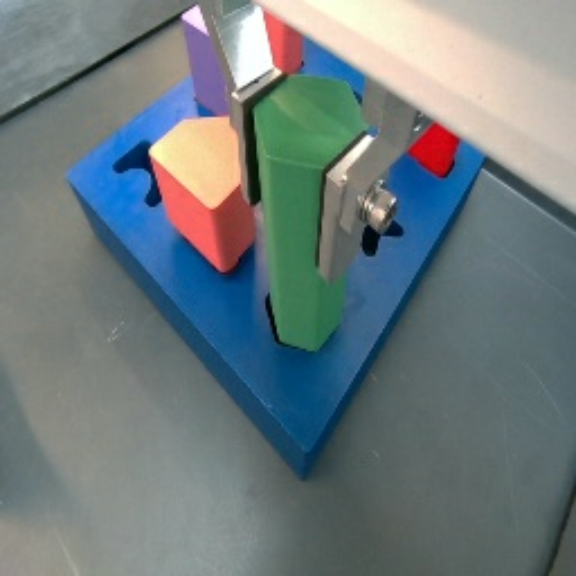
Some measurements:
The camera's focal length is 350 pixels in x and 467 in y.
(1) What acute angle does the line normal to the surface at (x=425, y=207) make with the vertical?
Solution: 1°
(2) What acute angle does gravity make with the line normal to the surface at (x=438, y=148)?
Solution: 88°
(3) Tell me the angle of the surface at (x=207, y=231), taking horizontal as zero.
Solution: 90°
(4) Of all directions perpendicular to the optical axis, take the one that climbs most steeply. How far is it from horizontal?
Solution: 33°
